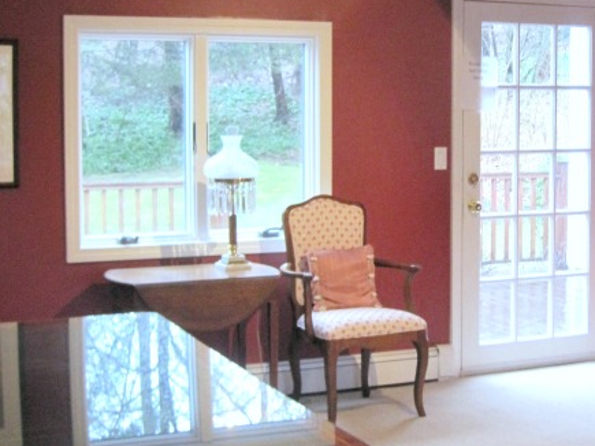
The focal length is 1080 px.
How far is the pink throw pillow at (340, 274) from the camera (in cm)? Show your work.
Edge pixels: (302, 263), (374, 256)
Physical size ≈ 32.4 cm
Apparent size = √((374 − 302)² + (263 − 256)²) = 72 px
Depth = focal length × physical size / apparent size = 1080 × 32.4 / 72 = 486.0 cm
